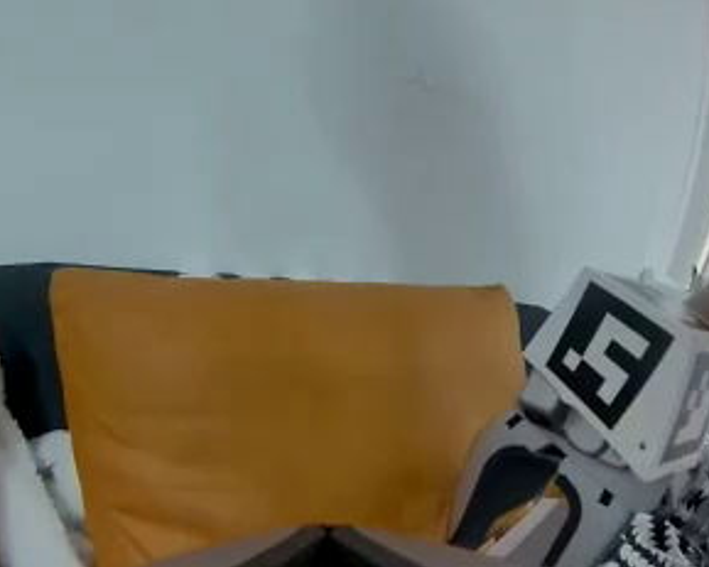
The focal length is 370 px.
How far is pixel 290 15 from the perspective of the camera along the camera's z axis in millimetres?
376

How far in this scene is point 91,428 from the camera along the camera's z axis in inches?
8.46

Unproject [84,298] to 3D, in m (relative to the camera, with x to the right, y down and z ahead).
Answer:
(-0.207, 0.005, 0.244)

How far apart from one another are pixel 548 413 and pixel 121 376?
0.913ft

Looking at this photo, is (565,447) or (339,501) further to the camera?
(339,501)

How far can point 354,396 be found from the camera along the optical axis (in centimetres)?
29.9

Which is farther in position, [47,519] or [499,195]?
[499,195]

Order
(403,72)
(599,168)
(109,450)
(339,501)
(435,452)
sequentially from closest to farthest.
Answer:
(109,450) → (339,501) → (435,452) → (403,72) → (599,168)

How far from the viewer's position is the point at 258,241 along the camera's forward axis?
1.400 ft

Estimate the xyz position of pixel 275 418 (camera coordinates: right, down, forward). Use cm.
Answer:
(-5.9, 10.1, 26.1)

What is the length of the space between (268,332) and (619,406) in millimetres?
241

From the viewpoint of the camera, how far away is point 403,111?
0.475 metres

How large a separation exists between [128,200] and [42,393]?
0.694ft

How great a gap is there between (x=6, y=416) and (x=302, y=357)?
0.862 feet

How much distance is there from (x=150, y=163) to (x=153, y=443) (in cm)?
27.8

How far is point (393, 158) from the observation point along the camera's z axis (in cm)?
48.7

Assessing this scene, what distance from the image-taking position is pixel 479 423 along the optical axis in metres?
0.355

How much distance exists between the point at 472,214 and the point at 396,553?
560 mm

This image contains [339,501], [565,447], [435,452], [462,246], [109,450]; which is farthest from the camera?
[462,246]

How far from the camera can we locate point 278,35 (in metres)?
0.376

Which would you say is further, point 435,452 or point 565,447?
point 435,452

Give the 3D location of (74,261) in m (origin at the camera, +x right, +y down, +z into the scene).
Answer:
(-0.287, -0.033, 0.326)

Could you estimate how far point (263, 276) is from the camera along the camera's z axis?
1.437 feet
